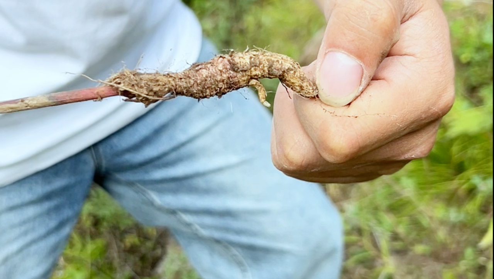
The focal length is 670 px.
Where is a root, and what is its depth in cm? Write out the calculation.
Location: (215, 77)
Endpoints: (102, 82), (303, 72)
Span in the image = √((303 − 102)² + (82 − 72)²) = 201 px
Actual span ≈ 7.6 cm
Distance from the camera = focal length × actual span / span in the image = 670 × 7.6 / 201 = 25.3 cm
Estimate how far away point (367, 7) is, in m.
0.235
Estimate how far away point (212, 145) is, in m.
0.329
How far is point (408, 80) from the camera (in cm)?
24.5
